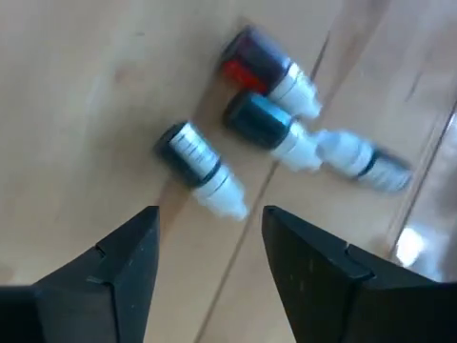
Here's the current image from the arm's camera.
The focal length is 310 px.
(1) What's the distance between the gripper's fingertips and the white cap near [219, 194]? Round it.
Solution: 0.02 meters
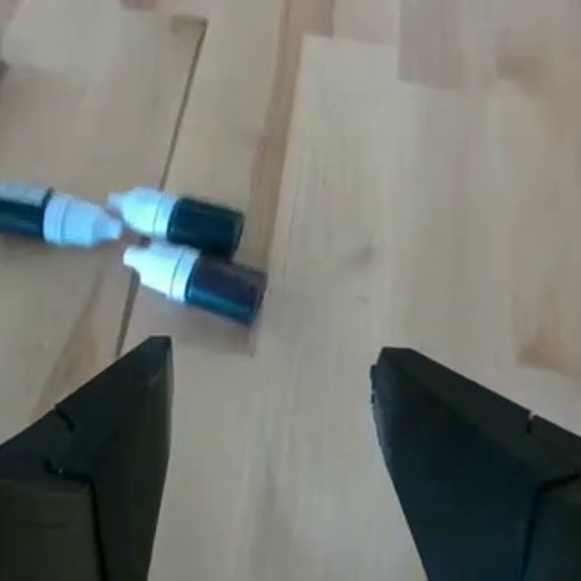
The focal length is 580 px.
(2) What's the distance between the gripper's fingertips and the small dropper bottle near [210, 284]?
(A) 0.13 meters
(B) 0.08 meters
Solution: (B)
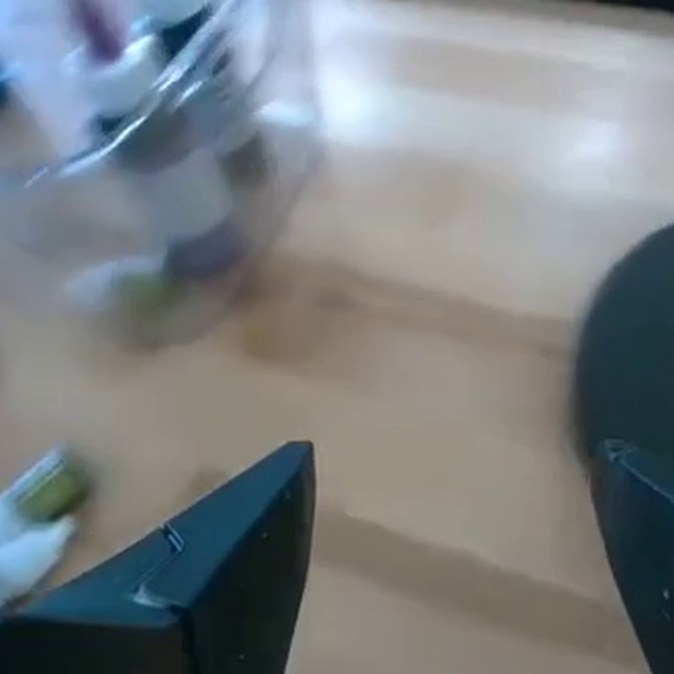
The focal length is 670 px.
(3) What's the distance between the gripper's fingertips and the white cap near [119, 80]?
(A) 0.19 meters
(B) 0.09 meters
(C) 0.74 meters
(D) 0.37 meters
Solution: (A)
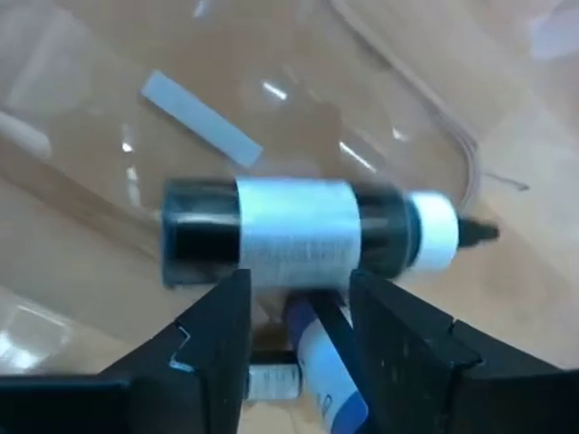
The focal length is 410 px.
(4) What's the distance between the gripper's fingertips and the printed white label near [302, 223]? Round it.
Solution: 0.03 meters
